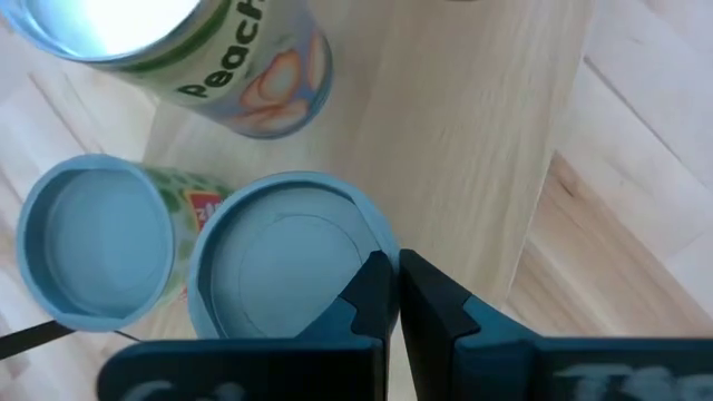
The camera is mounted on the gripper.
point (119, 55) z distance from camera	8.5 cm
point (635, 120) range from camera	19.4 cm
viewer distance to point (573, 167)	19.9 cm
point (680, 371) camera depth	3.6 cm
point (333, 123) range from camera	17.7 cm
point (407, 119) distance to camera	17.1 cm
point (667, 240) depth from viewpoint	19.0 cm
